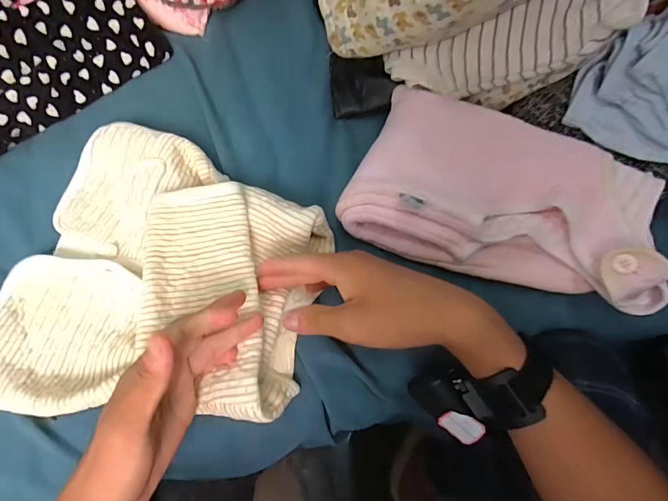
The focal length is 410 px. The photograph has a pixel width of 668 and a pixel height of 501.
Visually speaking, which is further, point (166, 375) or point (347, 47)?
point (347, 47)

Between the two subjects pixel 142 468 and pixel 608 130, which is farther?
pixel 608 130

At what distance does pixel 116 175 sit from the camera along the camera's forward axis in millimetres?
397

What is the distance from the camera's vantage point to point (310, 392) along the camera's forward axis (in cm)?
34.6

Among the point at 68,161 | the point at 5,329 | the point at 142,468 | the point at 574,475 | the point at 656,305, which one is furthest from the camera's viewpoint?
the point at 68,161

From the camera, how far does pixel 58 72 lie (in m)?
0.432

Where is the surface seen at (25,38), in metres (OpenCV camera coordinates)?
(-0.338, -0.232, 0.421)

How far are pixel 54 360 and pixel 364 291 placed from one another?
0.265 m

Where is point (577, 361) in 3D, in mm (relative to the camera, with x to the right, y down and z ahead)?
(191, 88, 351)

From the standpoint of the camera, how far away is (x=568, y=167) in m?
0.370

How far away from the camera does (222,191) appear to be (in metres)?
0.367

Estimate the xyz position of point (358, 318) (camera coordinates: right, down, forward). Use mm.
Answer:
(16, 48, 291)

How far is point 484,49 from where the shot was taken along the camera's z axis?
15.17 inches

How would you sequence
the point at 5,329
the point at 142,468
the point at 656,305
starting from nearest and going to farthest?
the point at 142,468 < the point at 5,329 < the point at 656,305

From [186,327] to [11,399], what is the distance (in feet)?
0.530

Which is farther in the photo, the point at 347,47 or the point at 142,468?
the point at 347,47

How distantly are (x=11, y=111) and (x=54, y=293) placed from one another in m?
0.217

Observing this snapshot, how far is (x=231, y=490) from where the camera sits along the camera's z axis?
0.748 m

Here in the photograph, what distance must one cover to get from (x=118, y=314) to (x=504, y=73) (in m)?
0.407

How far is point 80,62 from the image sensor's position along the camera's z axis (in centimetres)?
44.3

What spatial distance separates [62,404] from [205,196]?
0.659ft

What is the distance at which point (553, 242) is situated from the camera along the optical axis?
37.2 cm

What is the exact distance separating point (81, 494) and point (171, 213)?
8.53 inches
